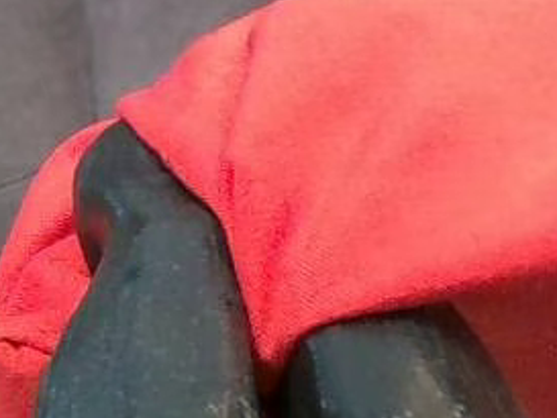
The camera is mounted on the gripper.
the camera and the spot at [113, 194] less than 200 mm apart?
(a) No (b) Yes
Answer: b
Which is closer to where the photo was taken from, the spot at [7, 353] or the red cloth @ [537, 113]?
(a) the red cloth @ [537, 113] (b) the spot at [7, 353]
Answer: a
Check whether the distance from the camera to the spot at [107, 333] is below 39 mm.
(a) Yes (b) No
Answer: b
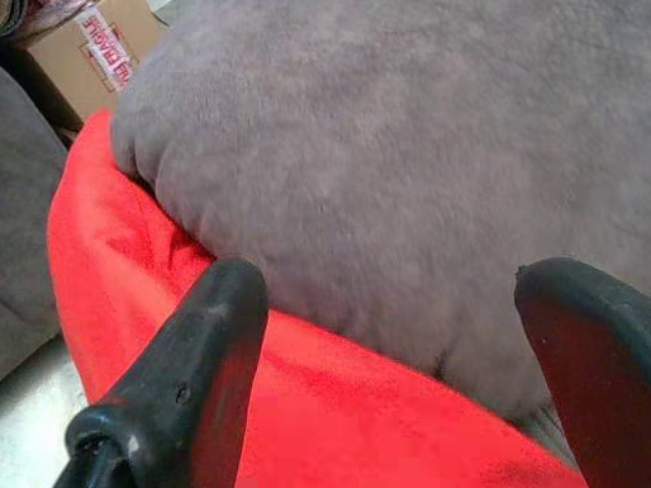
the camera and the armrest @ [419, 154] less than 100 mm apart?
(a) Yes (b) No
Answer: b
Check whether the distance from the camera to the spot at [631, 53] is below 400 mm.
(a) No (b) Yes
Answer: b
